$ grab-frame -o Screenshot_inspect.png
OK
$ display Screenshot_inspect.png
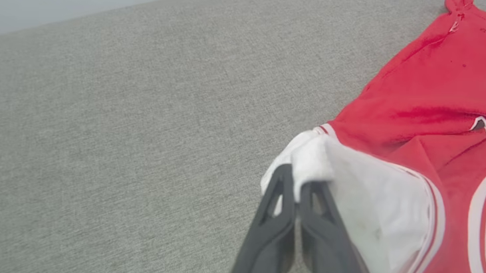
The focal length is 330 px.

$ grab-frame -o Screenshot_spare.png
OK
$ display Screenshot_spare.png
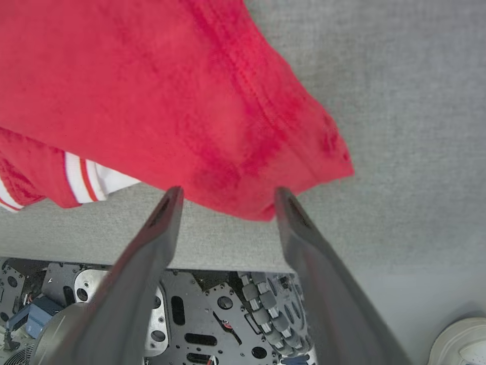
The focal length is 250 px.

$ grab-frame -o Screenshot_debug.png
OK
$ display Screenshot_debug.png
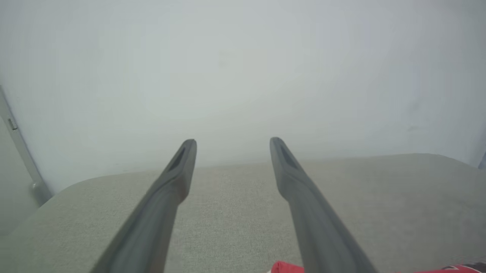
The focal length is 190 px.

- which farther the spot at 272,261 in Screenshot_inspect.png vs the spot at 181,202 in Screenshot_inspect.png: The spot at 181,202 in Screenshot_inspect.png.
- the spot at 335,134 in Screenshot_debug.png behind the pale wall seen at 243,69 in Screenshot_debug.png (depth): 4.6 inches.
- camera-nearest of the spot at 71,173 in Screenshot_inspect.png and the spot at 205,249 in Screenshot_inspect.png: The spot at 205,249 in Screenshot_inspect.png.
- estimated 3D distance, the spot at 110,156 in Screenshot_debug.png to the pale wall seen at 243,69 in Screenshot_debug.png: 20.7 inches.
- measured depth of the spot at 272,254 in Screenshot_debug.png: 10.0 inches.
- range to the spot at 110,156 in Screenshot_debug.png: 24.1 inches.
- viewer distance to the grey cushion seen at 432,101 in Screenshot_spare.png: 4.8 inches.
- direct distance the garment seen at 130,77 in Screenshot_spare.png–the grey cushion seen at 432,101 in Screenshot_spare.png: 5.8 inches.
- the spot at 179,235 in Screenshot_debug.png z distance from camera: 11.1 inches.
